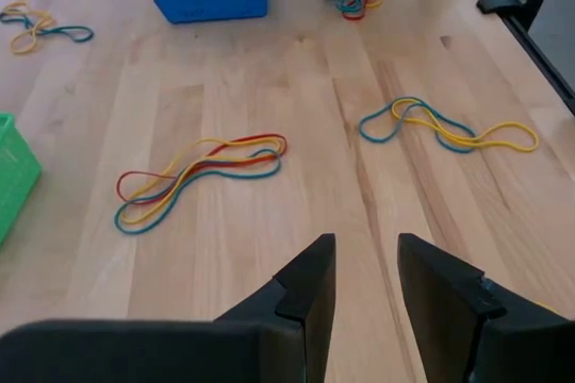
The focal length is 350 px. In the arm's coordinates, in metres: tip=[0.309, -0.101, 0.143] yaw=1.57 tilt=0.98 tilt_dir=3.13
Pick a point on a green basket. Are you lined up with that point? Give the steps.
Green basket: at (16, 166)
Spot straight below the gripper: (348, 354)
Offset right in the picture ≈ -0.274 m
Offset up in the picture ≈ 0.138 m
Picture right, in the arm's axes = (cos(yaw), sin(yaw)) = (cos(1.57), sin(1.57)) = (0.001, 1.000)
Picture up, in the arm's axes = (-sin(yaw), cos(yaw)) = (-1.000, 0.001)
Move = offset right · picture right + offset up · picture up = -0.274 · (0.001, 1.000) + 0.138 · (-1.000, 0.001) = (-0.138, -0.274) m
Goal = tip + move = (0.309, -0.101) + (-0.138, -0.274) = (0.171, -0.375) m
Length of the move = √((-0.138)² + (-0.274)²) = 0.307 m
Lined up (within 0.02 m)? 0.307 ≥ 0.02, so no
